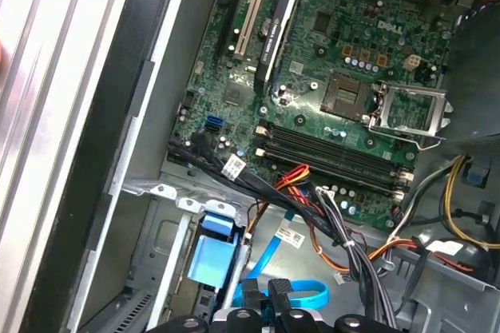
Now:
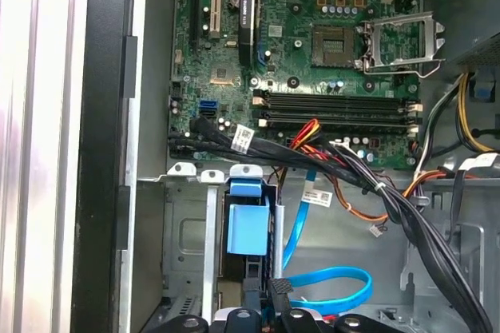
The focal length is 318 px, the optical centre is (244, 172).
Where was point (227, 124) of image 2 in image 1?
[227, 143]
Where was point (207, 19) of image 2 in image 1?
[235, 40]
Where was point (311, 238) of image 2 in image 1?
[278, 269]
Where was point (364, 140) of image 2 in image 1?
[351, 192]
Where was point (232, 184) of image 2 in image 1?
[206, 216]
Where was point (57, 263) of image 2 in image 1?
[37, 228]
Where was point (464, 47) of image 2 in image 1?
[464, 135]
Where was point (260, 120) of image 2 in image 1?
[258, 150]
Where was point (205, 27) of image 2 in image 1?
[231, 47]
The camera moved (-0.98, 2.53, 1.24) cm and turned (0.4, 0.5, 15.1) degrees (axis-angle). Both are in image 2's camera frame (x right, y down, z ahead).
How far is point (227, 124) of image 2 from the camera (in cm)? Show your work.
Match in image 1: (227, 143)
Lens distortion: small
Corrected for the turn = (227, 143) rotated by (-0.4, -0.5, -15.1) degrees = (218, 151)
Disparity in y = 151 - 124 = 27 px
Pixels from centre = 151 - 172 = -21 px
Depth = (focal length * move down - pixels from centre * move ahead) / disparity = (318 * 2.53 - (-21) * 1.24) / 27 = (804.54 - (-26.04)) / 27 = 830.58 / 27 = 30.8 cm
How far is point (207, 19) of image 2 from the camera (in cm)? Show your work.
Match in image 1: (235, 40)
Lens distortion: small
Corrected for the turn = (235, 40) rotated by (-0.4, -0.5, -15.1) degrees = (199, 50)
Disparity in y = 50 - 19 = 31 px
Pixels from centre = 50 - 172 = -122 px
Depth = (focal length * move down - pixels from centre * move ahead) / disparity = (318 * 2.53 - (-122) * 1.24) / 31 = (804.54 - (-151.28)) / 31 = 955.82 / 31 = 30.8 cm
